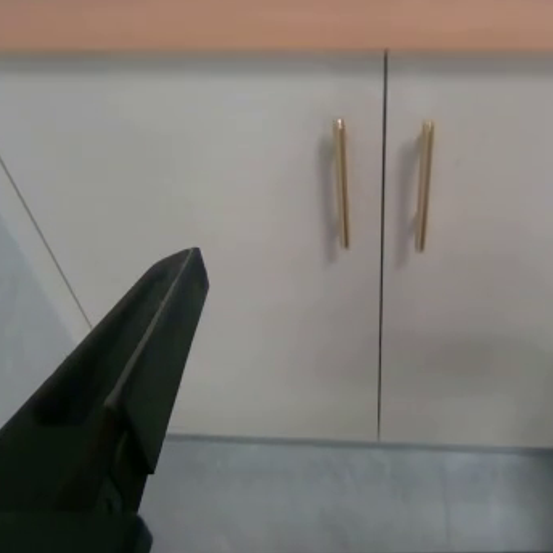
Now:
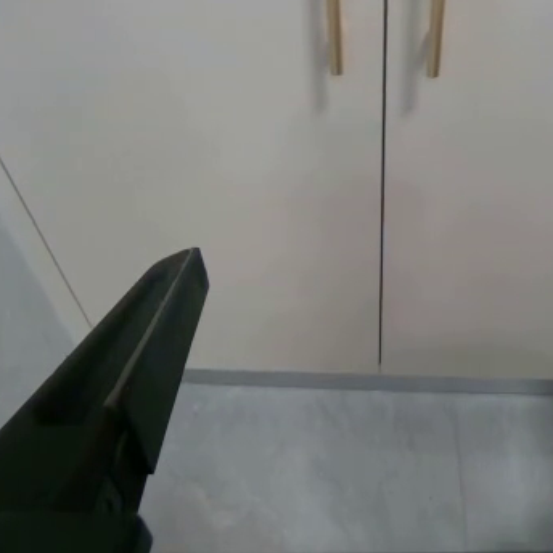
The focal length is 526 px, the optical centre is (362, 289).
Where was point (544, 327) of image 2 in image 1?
[518, 408]
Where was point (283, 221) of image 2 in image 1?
[301, 332]
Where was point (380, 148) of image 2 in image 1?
[380, 287]
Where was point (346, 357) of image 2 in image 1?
[351, 427]
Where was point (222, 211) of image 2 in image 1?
[251, 325]
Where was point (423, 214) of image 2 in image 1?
[415, 330]
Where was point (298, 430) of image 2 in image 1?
[309, 483]
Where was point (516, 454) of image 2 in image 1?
[496, 507]
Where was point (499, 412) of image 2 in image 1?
[482, 468]
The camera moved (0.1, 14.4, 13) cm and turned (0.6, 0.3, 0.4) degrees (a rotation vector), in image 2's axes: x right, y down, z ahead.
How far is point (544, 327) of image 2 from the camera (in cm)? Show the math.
Match in image 1: (518, 408)
Lens distortion: small
Without the rotation = (518, 408) rotated by (-0.6, -0.3, -0.4) degrees = (516, 413)
Disparity in y = 413 - 327 = 86 px
Pixels from centre = 413 - 289 = 124 px
Depth = (focal length · move down - pixels from centre · move ahead) / disparity = (526 · 14.4 - 124 · 13) / 86 = (7574.4 - 1612) / 86 = 5962.4 / 86 = 69.3 cm
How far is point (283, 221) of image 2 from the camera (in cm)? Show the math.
Match in image 1: (301, 332)
Lens distortion: small
Without the rotation = (301, 332) rotated by (-0.6, -0.3, -0.4) degrees = (298, 338)
Disparity in y = 338 - 221 = 117 px
Pixels from centre = 338 - 289 = 49 px
Depth = (focal length · move down - pixels from centre · move ahead) / disparity = (526 · 14.4 - 49 · 13) / 117 = (7574.4 - 637) / 117 = 6937.4 / 117 = 59.3 cm
